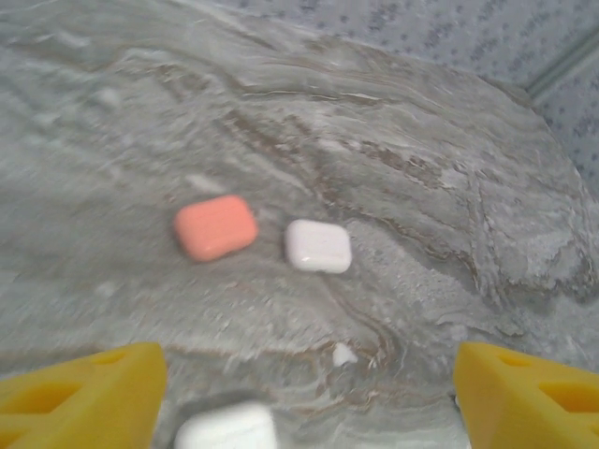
**Relative to the camera, is the spot at (265, 198) nearer than the spot at (18, 356)?**
no

**When you look at this photo, can you tell me which of the two, the spot at (297, 376) or the spot at (416, 311), is positioned farther away from the camera that took it?**
the spot at (416, 311)

**From the spot at (297, 376), how far is the spot at (75, 146), in centimeters?**
24.1 cm

**which of the spot at (389, 280) and the spot at (427, 219) does the camera see from farther away**
the spot at (427, 219)

**From the viewpoint of this shot, is the spot at (75, 146) under 50 cm away?**
yes

**What is the true 3D distance from the spot at (265, 198) to the spot at (389, 280), in centimeters?**
13.9 cm

